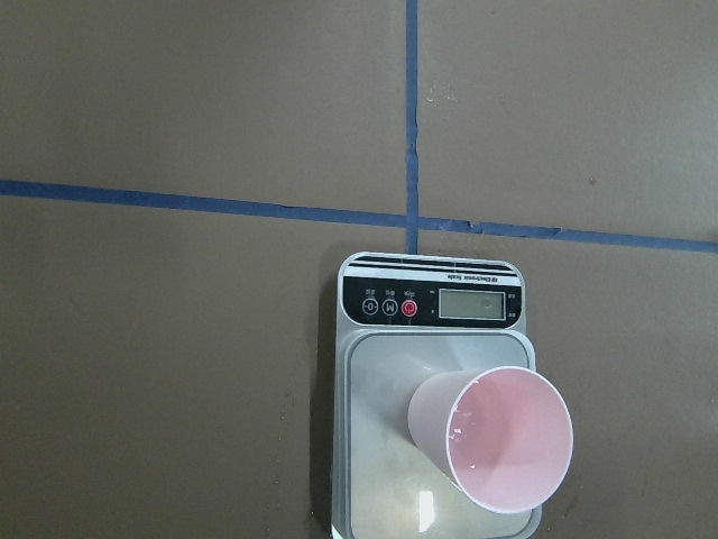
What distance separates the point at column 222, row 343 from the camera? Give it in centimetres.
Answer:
That's 35.9 centimetres.
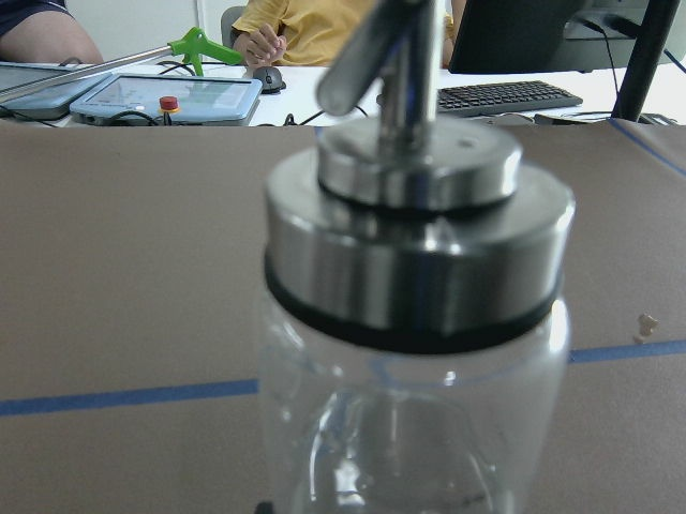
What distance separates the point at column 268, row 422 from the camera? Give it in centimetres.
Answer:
That's 26.1 centimetres.
